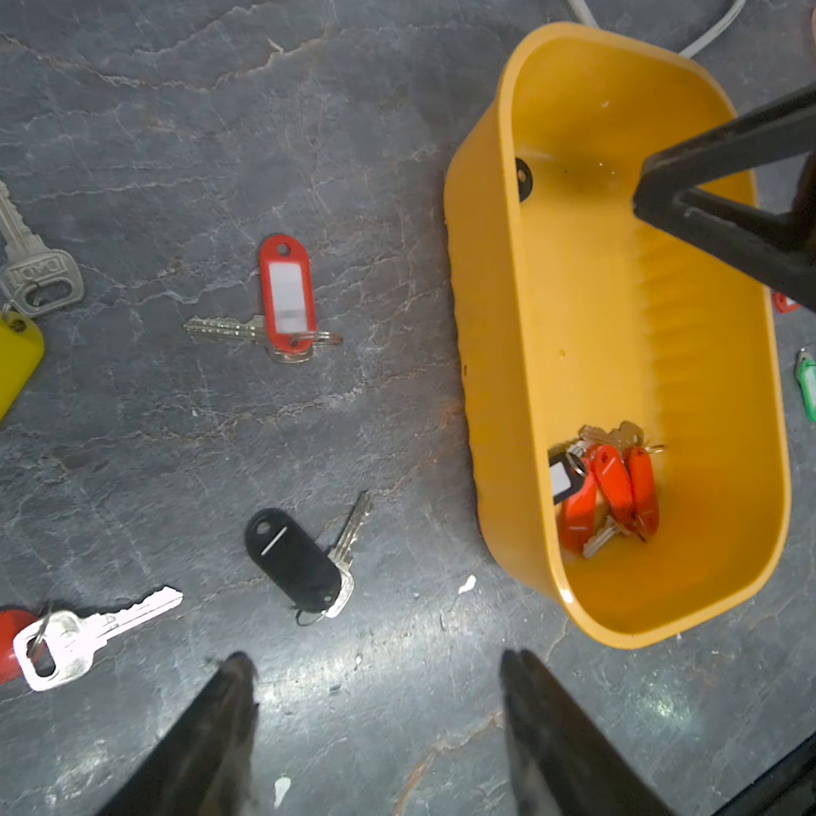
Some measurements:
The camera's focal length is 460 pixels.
Suppose the shallow yellow plastic box at x=611, y=327 gets nudged to the right in the picture; would it end up more centred? no
If a wipe transition reveals the image starting from the right edge, is the gripper revealed before or after the silver metal key at x=77, y=636? before
Reading the photo left to right like a line of English text, do you come to the silver metal key at x=77, y=636 after or before the photo's centre? before
